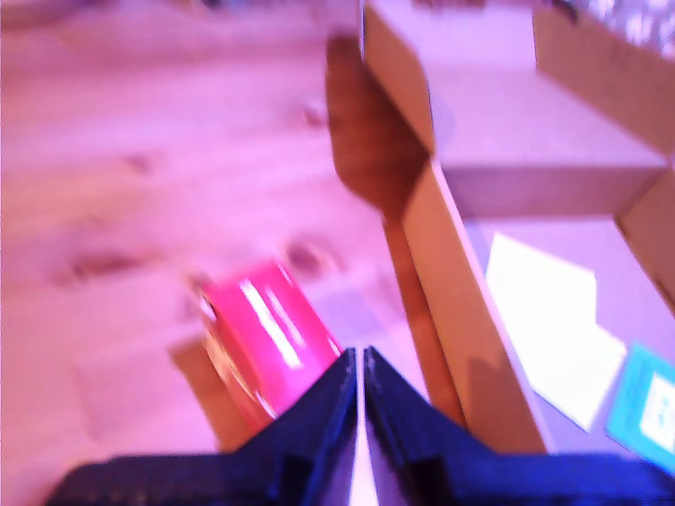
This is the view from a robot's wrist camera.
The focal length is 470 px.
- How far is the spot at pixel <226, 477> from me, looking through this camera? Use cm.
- 5.5 cm
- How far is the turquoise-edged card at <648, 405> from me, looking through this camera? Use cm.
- 30.4 cm
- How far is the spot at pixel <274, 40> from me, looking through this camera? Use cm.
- 47.3 cm
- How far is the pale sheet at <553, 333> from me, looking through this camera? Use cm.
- 32.4 cm
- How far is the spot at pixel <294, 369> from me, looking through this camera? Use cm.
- 20.8 cm
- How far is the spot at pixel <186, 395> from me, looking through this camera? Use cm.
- 25.8 cm
